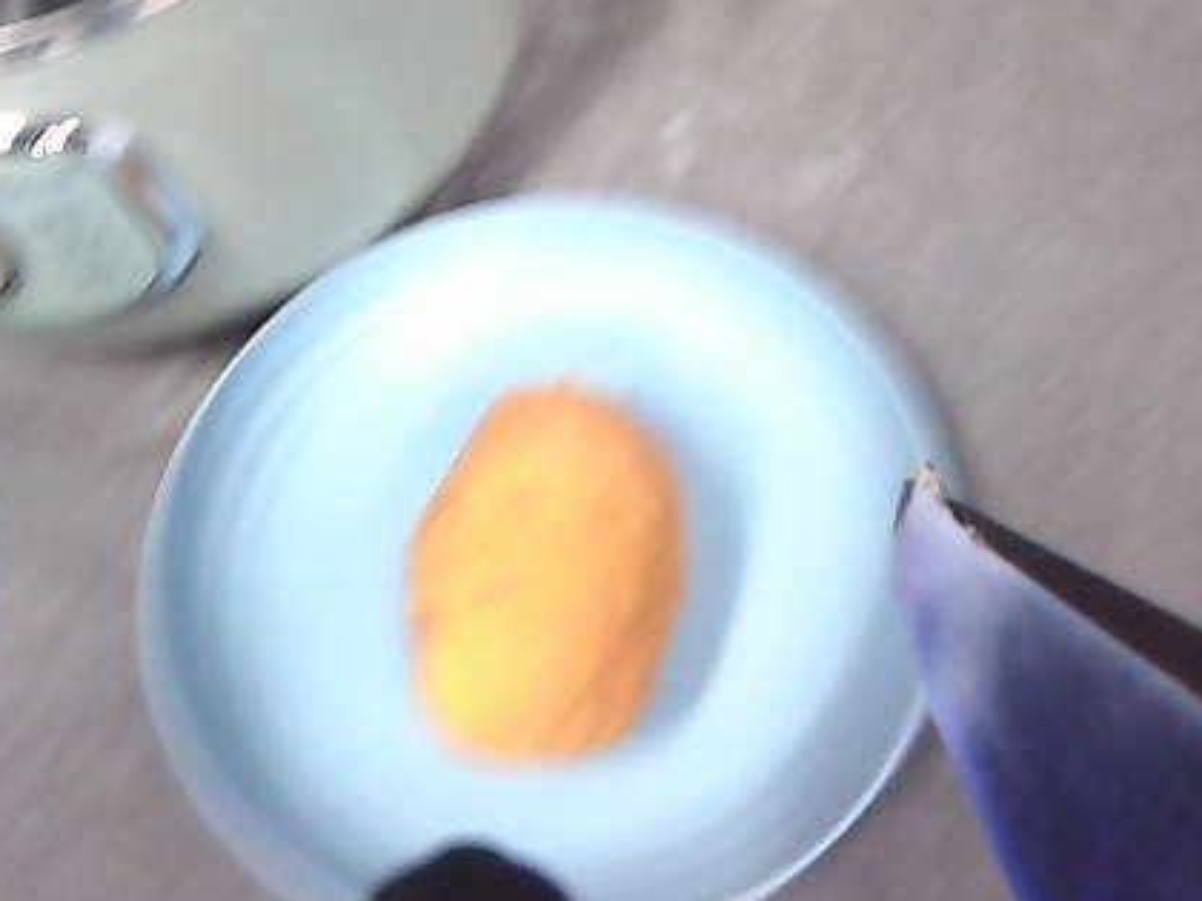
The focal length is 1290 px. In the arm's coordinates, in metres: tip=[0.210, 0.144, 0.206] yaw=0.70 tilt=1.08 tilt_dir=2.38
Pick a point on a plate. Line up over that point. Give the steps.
Plate: at (791, 419)
Spot straight below the gripper: below the picture
Gap right in the picture ≈ 0.058 m
Gap up in the picture ≈ 0.124 m
Picture right, in the arm's axes = (cos(yaw), sin(yaw)) = (cos(0.70), sin(0.70)) = (0.765, 0.644)
Picture up, in the arm's axes = (-sin(yaw), cos(yaw)) = (-0.644, 0.765)
Move = gap right × picture right + gap up × picture up = 0.058 × (0.765, 0.644) + 0.124 × (-0.644, 0.765) = (-0.035, 0.132) m
Goal = tip + move = (0.210, 0.144) + (-0.035, 0.132) = (0.175, 0.276) m
Distance to move = √((-0.035)² + 0.132²) = 0.137 m
Lined up already (within 0.02 m)? 0.137 ≥ 0.02, so no
